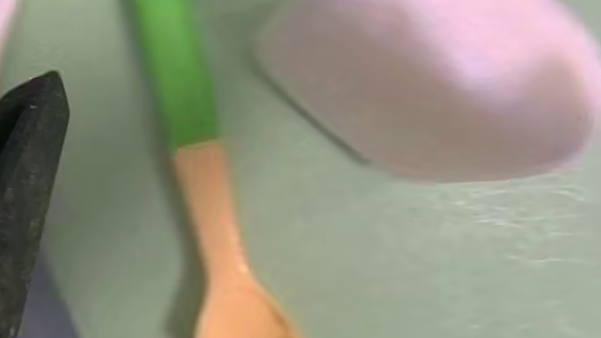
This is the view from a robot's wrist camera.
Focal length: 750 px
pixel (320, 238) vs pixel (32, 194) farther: pixel (320, 238)
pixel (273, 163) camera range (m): 0.217
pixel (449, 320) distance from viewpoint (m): 0.231
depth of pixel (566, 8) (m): 0.225
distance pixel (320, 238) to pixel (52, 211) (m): 0.077
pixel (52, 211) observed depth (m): 0.208
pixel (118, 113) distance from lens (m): 0.208
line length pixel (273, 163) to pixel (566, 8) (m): 0.101
